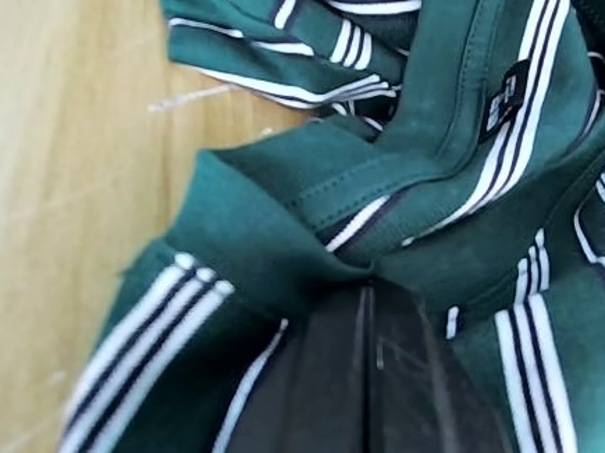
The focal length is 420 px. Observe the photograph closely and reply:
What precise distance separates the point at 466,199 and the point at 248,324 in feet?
0.205

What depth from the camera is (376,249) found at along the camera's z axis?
97mm

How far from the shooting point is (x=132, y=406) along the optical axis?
8.1cm

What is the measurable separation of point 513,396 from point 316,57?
105mm

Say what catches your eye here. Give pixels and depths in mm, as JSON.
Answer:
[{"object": "small dark label", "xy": [508, 92], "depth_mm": 116}]

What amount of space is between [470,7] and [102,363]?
12.4cm

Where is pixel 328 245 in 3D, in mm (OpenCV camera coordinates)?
(6, 4, 92)

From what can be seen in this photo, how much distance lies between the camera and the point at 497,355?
0.080 meters

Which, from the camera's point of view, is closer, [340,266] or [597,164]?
[340,266]

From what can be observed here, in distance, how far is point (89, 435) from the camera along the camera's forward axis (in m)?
0.079

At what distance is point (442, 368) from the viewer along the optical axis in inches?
2.40

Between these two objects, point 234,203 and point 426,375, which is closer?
point 426,375

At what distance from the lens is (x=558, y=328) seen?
3.08 inches

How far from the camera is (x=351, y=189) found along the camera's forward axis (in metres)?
0.099

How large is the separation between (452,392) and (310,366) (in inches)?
0.82

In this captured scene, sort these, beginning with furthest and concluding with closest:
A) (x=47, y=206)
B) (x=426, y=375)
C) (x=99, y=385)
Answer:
(x=47, y=206), (x=99, y=385), (x=426, y=375)

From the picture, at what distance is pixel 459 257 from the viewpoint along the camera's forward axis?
10.6 centimetres

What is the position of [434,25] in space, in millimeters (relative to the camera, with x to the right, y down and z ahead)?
(36, -55, 119)
